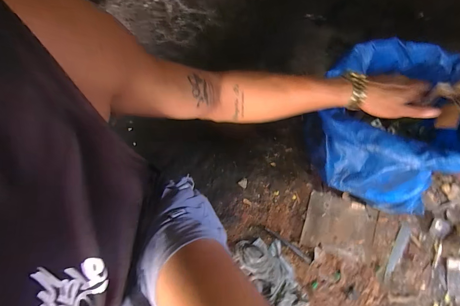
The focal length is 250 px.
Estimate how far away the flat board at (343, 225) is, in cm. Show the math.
Edge pixels: (305, 214), (374, 233)
Actual span ≈ 21.6 cm
Apparent span = √((374 − 305)² + (233 − 214)²) = 72 px
Distance from the camera = focal length × actual span ÷ apparent span = 250 × 21.6 ÷ 72 = 75.0 cm
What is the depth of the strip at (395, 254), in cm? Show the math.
Edge pixels: (408, 222), (387, 280)
Actual span ≈ 18.2 cm
Apparent span = √((408 − 387)² + (280 − 222)²) = 62 px
Distance from the camera = focal length × actual span ÷ apparent span = 250 × 18.2 ÷ 62 = 73.4 cm
